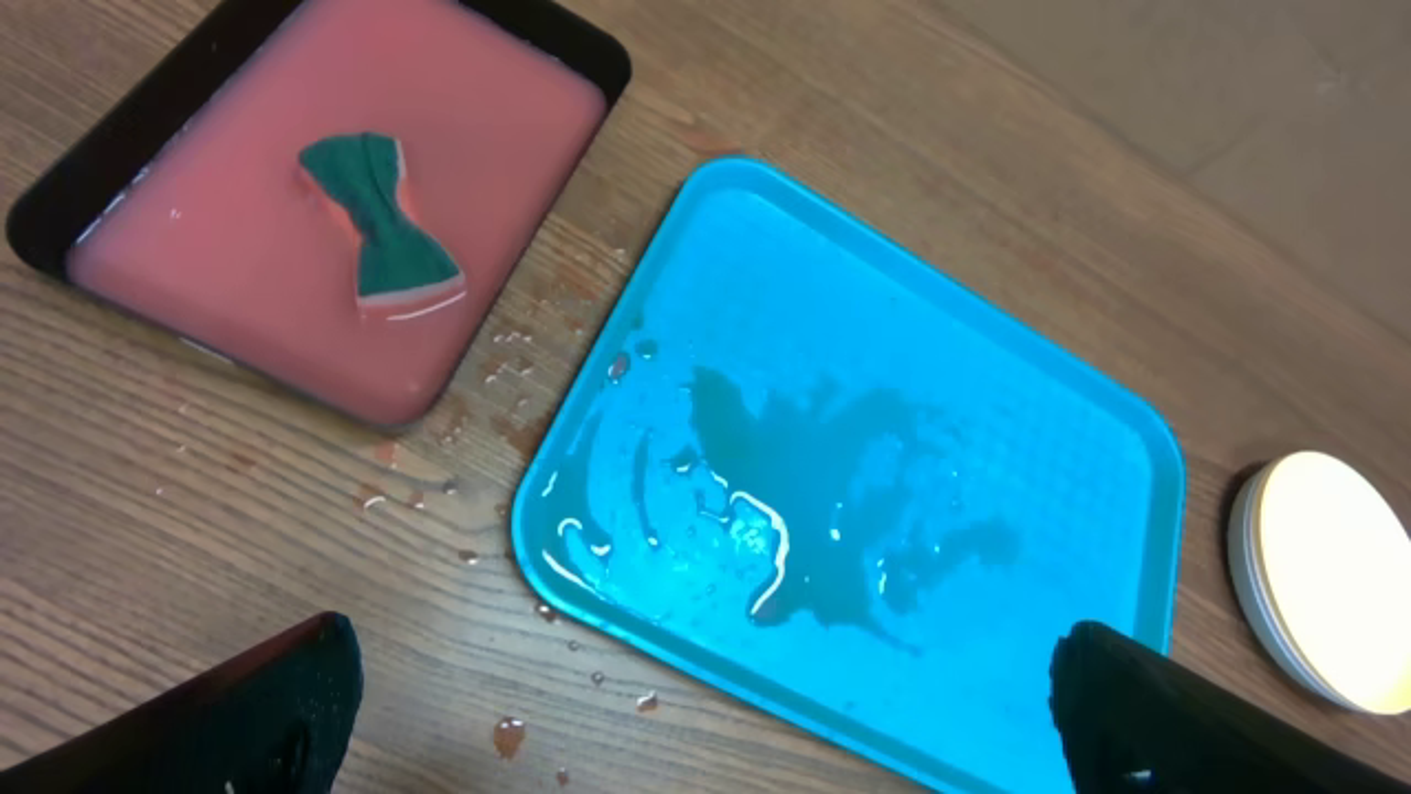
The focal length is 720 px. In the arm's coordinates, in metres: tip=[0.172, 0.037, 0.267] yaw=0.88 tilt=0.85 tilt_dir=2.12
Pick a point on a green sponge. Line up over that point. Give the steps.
Green sponge: pixel (408, 274)
Going straight down, the gripper lands at: (498, 643)
Offset right in the picture ≈ -0.064 m
Offset up in the picture ≈ 0.176 m
Picture right, in the arm's axes = (cos(yaw), sin(yaw)) = (cos(0.88), sin(0.88)) = (0.637, 0.771)
Picture up, in the arm's axes = (-sin(yaw), cos(yaw)) = (-0.771, 0.637)
Move = offset right × picture right + offset up × picture up = -0.064 × (0.637, 0.771) + 0.176 × (-0.771, 0.637) = (-0.176, 0.063) m
Target = tip + move = (0.172, 0.037) + (-0.176, 0.063) = (-0.004, 0.100) m
Distance to move = √((-0.176)² + 0.063²) = 0.187 m
Lined up already (within 0.02 m)? 0.187 ≥ 0.02, so no
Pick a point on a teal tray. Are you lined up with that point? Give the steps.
Teal tray: pixel (849, 488)
Going straight down, the gripper lands at: (498, 643)
Offset right in the picture ≈ 0.195 m
Offset up in the picture ≈ 0.091 m
Picture right, in the arm's axes = (cos(yaw), sin(yaw)) = (cos(0.88), sin(0.88)) = (0.637, 0.771)
Picture up, in the arm's axes = (-sin(yaw), cos(yaw)) = (-0.771, 0.637)
Move = offset right × picture right + offset up × picture up = 0.195 × (0.637, 0.771) + 0.091 × (-0.771, 0.637) = (0.054, 0.208) m
Target = tip + move = (0.172, 0.037) + (0.054, 0.208) = (0.226, 0.245) m
Distance to move = √(0.054² + 0.208²) = 0.215 m
Lined up (within 0.02 m)? 0.215 ≥ 0.02, so no
